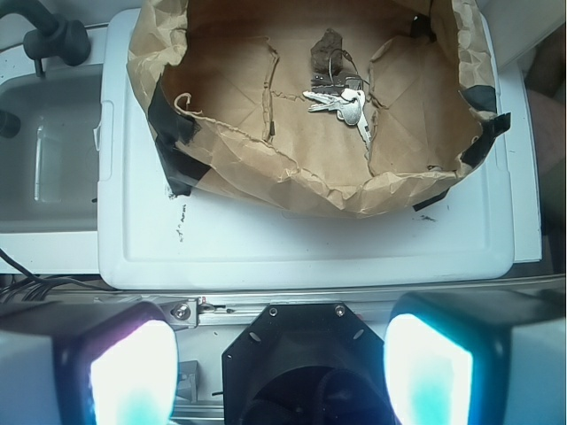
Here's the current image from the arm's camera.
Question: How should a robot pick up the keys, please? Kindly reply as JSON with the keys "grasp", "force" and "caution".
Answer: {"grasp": "pinch the bunch from above", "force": "gentle but firm", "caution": "avoid snagging or tearing the paper around them"}

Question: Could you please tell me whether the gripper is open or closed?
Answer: The gripper is open, with a wide gap between its two glowing fingers.

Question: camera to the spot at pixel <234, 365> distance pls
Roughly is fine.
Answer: Relative to the camera, the spot at pixel <234, 365> sits at a depth of 23 cm.

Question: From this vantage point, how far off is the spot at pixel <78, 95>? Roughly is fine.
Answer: Seen from the camera, the spot at pixel <78, 95> lies at a depth of 33 cm.

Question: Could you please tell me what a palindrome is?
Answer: A palindrome is a word or phrase that reads the same forwards and backwards, such as "level".

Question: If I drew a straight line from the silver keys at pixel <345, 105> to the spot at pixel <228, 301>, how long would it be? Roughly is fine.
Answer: The vector from the silver keys at pixel <345, 105> to the spot at pixel <228, 301> has a length of 22 cm.

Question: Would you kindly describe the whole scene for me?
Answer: A brown paper bag, cut open and held with black tape, sits on a white surface with a bunch of keys and a dark brownish lump inside it. A grey sink with a dark faucet is on the left. Parts of the gripper, including two brightly lit fingers, are visible along the bottom.

